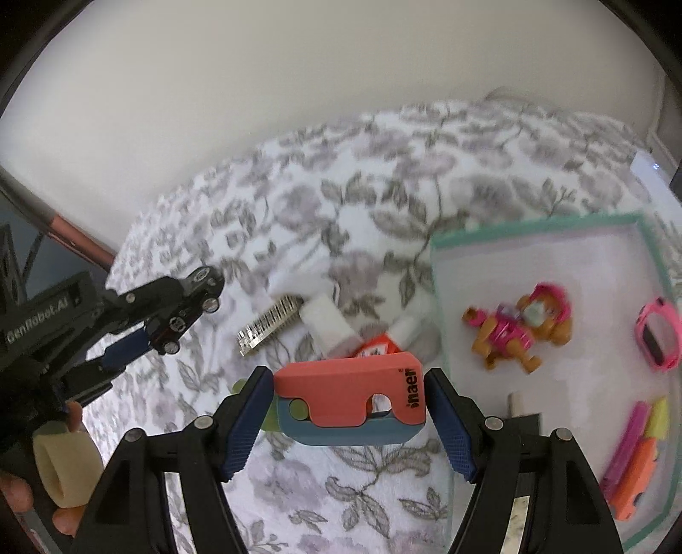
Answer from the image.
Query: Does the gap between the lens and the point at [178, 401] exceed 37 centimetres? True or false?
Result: False.
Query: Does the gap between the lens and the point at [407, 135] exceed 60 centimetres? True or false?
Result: False.
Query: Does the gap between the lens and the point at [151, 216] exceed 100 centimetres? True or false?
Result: False.
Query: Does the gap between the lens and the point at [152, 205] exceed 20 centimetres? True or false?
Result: True.
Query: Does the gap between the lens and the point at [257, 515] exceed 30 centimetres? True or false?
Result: False.
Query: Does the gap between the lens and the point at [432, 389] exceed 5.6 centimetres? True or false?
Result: True.
